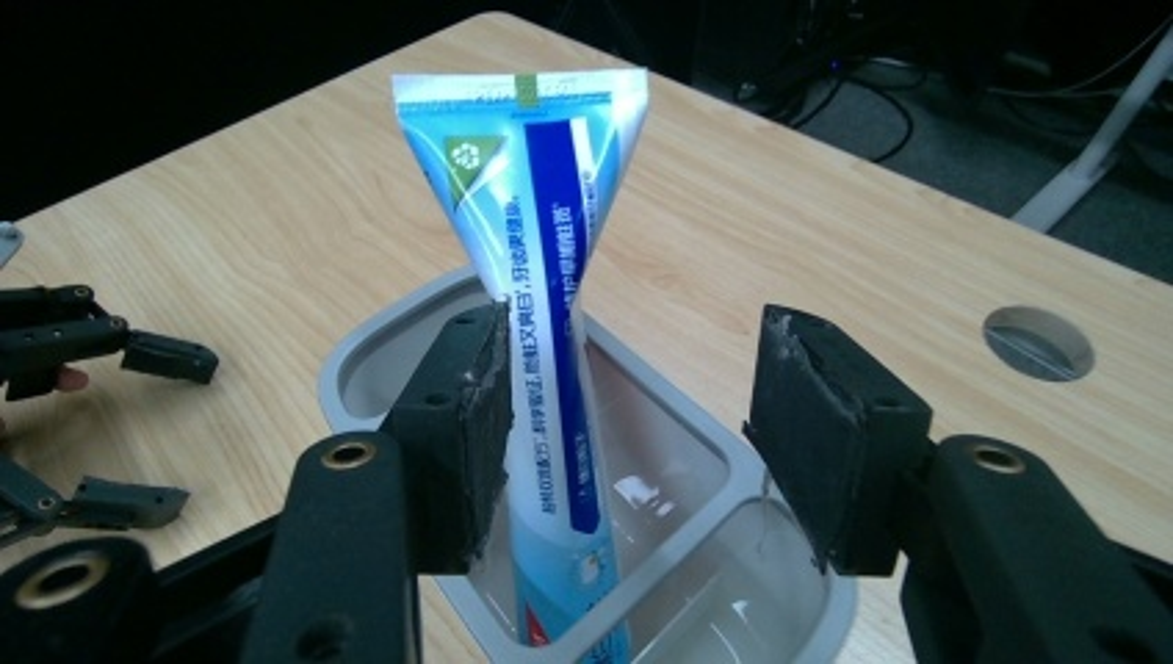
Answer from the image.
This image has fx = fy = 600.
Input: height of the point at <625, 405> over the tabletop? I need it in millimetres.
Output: About 99 millimetres.
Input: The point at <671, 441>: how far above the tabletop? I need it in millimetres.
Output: About 101 millimetres.
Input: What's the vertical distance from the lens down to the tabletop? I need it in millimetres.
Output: About 253 millimetres.
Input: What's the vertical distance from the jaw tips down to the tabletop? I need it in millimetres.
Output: About 161 millimetres.
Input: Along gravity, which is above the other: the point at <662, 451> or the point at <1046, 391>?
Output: The point at <662, 451>.
